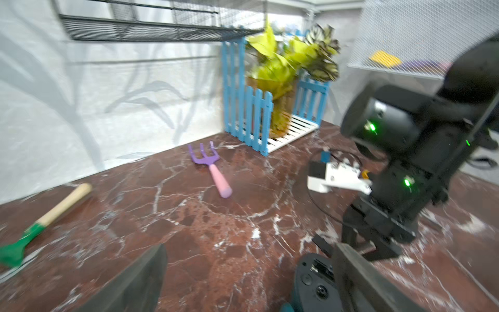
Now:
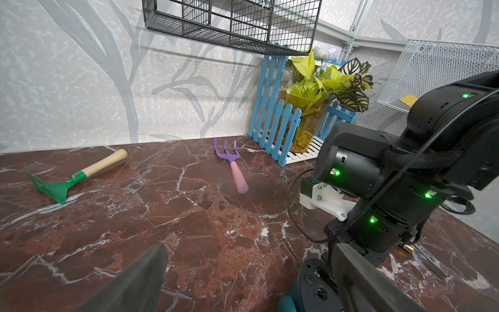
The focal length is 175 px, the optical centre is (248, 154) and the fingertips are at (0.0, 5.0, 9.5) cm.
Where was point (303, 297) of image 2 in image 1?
[303, 303]
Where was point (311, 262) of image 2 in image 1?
[306, 258]
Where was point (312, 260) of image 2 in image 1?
[307, 255]
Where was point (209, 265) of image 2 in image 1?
[200, 289]
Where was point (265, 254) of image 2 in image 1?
[259, 258]
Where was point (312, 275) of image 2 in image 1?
[310, 273]
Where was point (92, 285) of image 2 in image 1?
out of view
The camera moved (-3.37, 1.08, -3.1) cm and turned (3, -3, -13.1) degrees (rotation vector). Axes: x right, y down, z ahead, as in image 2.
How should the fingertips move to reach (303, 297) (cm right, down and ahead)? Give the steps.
In image 1: (303, 303)
Lens distortion: small
With the camera's turn undone = (303, 303) rotated by (-3, 3, 13.1) degrees = (277, 332)
Shift in y = 332 − 297 = 35 px
Pixels from centre = 332 − 154 = 178 px
Depth = (focal length × move down − pixels from centre × move ahead) ÷ shift = (175 × 1.08 − 178 × (-3.1)) ÷ 35 = (189 − (-551.8)) ÷ 35 = 740.8 ÷ 35 = 21.2 cm
Right of the camera ≈ 6.7 cm
Down from the camera ≈ 16.2 cm
From the fingertips = (right, down, depth) − fingertips = (6.7, 16.2, 21.2) − (0.0, 5.0, 9.5) = (6.7, 11.2, 11.7) cm
Between the fingers? no
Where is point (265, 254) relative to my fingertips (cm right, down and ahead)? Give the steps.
In image 1: (259, 258)
Lens distortion: small, but non-square pixels can throw off triangulation
Depth ≈ 30.1 cm
Right of the camera ≈ 2.9 cm
Down from the camera ≈ 16.0 cm
From the fingertips = (right, down, depth) − fingertips = (2.9, 16.0, 30.1) − (0.0, 5.0, 9.5) = (2.9, 11.0, 20.6) cm
Between the fingers? no
